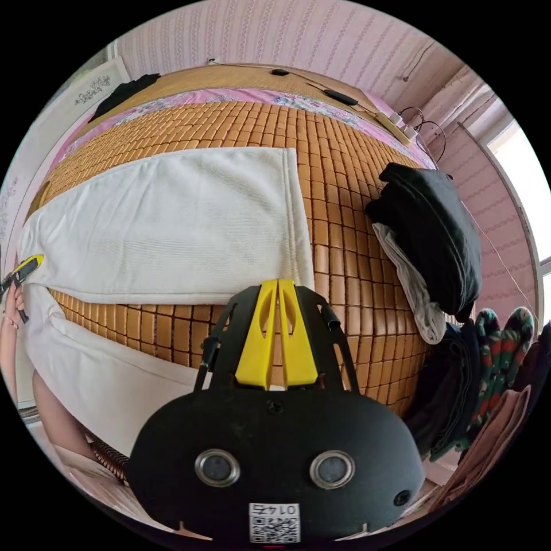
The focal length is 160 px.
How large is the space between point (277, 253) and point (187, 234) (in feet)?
0.369

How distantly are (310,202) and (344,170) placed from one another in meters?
0.124

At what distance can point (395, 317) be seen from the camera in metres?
0.203

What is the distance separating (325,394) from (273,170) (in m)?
0.268

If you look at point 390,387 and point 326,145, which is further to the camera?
point 326,145

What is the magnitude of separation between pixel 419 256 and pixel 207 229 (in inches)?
11.51

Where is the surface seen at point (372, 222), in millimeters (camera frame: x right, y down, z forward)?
(159, -98, 228)

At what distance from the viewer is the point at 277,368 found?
0.533ft

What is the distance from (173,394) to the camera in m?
0.139

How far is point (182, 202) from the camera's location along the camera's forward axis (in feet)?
0.585

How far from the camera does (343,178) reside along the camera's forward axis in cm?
23.9

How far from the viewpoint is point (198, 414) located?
0.040m

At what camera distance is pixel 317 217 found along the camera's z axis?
0.701 ft

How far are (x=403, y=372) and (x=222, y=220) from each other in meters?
0.353

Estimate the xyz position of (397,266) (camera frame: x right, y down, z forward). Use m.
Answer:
(0.190, -0.023, 0.209)

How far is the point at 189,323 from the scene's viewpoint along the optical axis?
0.530 feet

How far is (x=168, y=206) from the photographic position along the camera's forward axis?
0.174 metres

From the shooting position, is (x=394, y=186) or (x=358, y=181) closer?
(x=394, y=186)

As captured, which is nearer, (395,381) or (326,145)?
(395,381)

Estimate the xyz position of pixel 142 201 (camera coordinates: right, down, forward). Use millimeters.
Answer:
(-197, -117, 169)

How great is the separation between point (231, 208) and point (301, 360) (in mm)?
189
